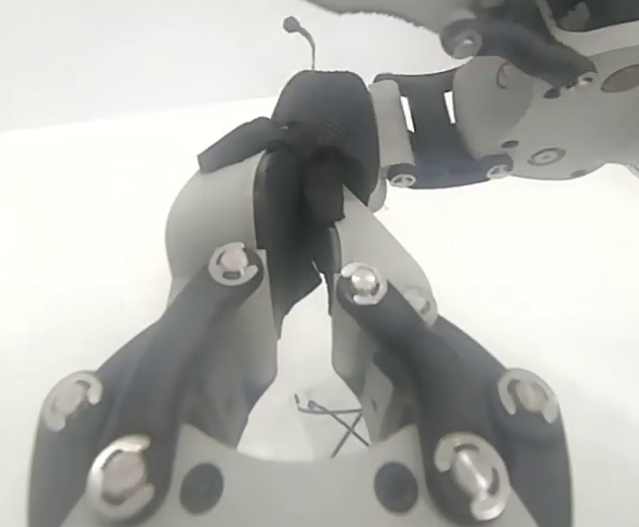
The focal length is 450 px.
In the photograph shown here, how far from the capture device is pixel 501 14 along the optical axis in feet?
0.36

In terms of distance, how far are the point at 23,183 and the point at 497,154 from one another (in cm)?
35.2

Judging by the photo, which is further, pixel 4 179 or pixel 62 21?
pixel 62 21

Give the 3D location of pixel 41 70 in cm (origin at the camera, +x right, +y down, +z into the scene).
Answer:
(-83.3, -58.1, 124.1)

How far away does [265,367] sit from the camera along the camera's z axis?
4.03 inches

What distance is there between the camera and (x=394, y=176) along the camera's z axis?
165 millimetres

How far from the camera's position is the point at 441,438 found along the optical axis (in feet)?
0.23

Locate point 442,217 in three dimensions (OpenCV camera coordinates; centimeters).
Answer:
(13.4, -5.6, 49.4)

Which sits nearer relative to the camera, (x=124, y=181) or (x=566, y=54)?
(x=566, y=54)

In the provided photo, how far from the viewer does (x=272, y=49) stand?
5.474ft

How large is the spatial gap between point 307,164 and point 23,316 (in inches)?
10.42

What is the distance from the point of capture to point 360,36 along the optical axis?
1.98 metres

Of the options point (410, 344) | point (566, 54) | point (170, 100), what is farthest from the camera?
point (170, 100)

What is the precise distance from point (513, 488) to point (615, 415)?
0.44 metres

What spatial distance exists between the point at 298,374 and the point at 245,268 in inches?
10.58

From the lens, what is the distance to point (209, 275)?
9.0 centimetres

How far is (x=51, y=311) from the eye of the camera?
1.018 feet
